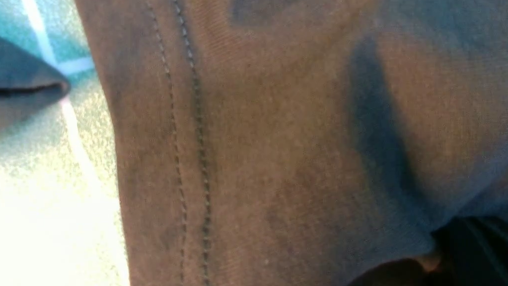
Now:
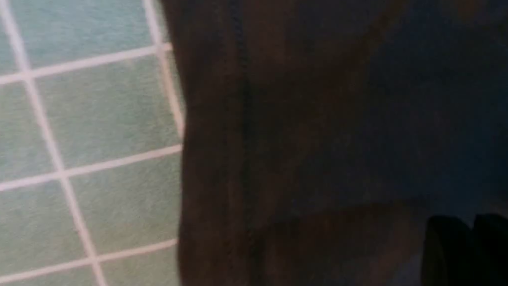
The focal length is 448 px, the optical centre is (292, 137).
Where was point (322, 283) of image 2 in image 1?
out of view
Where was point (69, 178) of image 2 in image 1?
out of view
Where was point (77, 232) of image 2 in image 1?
out of view
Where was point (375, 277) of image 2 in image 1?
out of view
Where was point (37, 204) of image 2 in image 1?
out of view
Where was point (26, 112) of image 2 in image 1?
out of view
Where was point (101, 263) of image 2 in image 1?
out of view
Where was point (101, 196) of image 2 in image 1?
out of view
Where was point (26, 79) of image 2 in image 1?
out of view
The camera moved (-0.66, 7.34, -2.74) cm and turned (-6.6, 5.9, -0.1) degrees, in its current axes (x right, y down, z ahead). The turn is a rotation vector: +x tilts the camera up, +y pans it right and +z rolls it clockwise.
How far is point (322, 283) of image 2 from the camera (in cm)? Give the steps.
Match in image 1: out of view, so can't triangulate
Estimated depth ≈ 18.9 cm
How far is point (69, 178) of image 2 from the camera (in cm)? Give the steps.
Match in image 1: out of view, so can't triangulate
Estimated depth ≈ 17.0 cm
